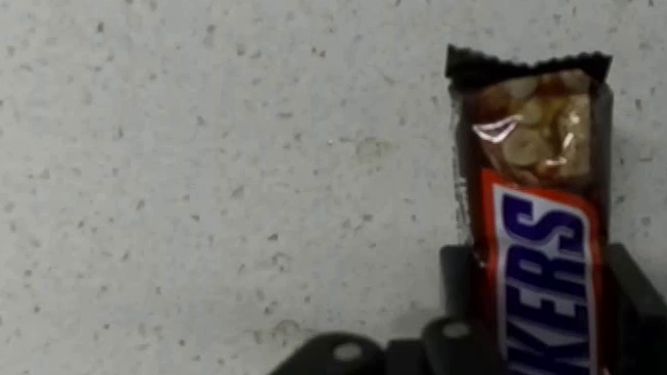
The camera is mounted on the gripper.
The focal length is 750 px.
- Does the speckled white counter located at (46, 161) lie farther from the camera than the spot at (562, 80)?
- Yes.
- Does the spot at (442, 168) lie farther from the camera than the spot at (423, 344)?
- Yes.
- Would you say the spot at (340, 131) sits under 10 cm away from the camera?
- No.
- the spot at (433, 74) further than 41 cm from cam
- No.
- Range to the spot at (651, 54) (centimetres)? Tell me briefly.
- The spot at (651, 54) sits about 20 cm away.
- Compute the depth of the spot at (570, 21) in camera coordinates. (in centimetres) Tell me briefly.
- 20 cm or so.
- Q: distance between the speckled white counter located at (46, 161) and the spot at (433, 74) (centimetres)? Tell me briefly.
- Somewhere around 11 cm.
